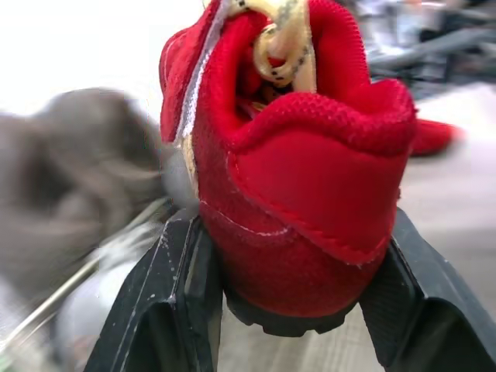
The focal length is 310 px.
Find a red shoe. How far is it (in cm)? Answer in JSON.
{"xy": [298, 180], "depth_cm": 5.2}
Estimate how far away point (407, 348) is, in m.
0.063
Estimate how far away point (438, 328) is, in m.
0.057
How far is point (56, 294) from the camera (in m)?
0.181
